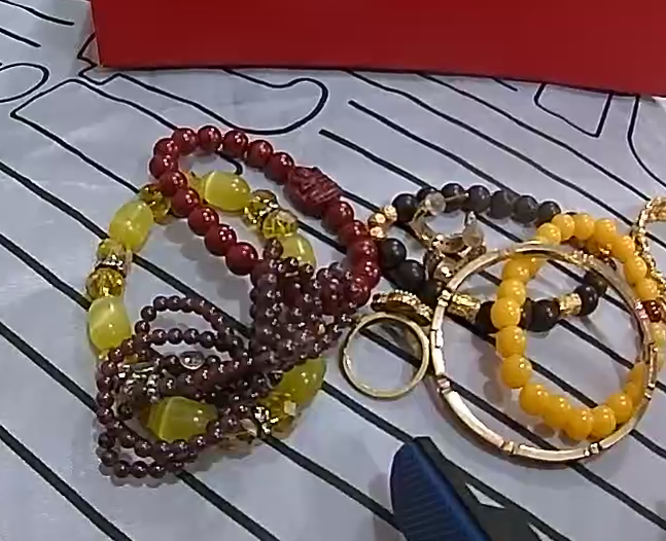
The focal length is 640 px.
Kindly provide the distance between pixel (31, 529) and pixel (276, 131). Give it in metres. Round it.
Roughly 0.13 metres.
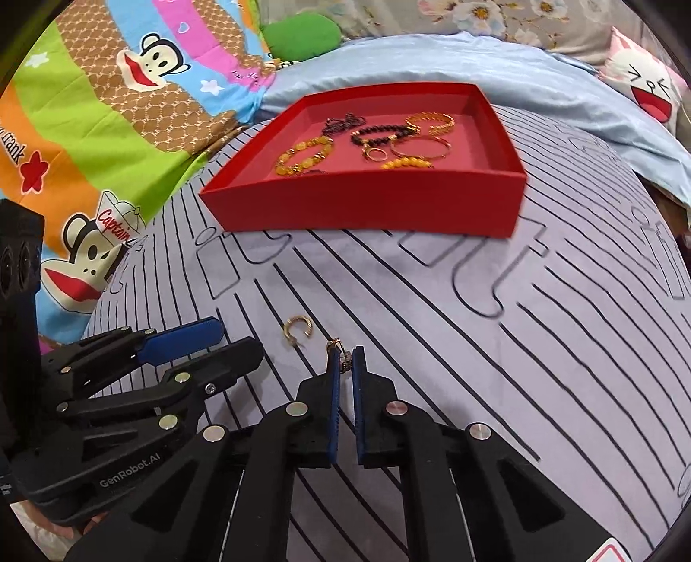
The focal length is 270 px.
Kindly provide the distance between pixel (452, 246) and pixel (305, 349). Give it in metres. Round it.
Roughly 0.11 metres.
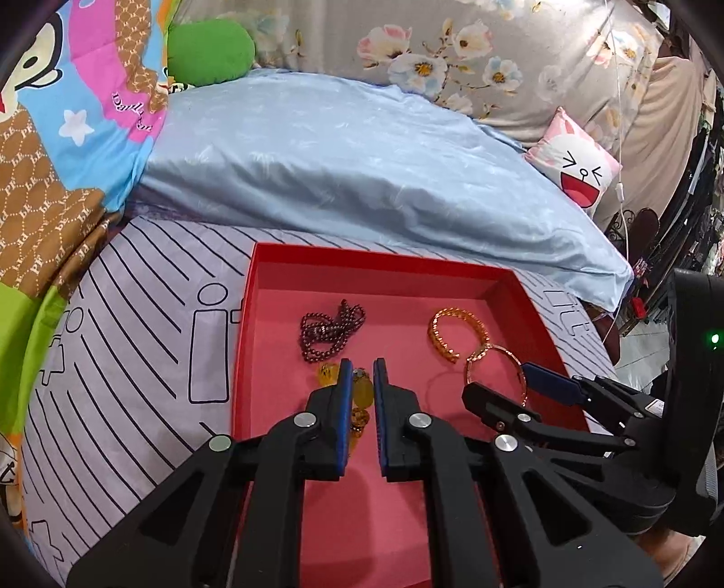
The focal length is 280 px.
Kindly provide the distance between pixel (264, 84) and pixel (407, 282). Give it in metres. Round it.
Roughly 0.77 metres.
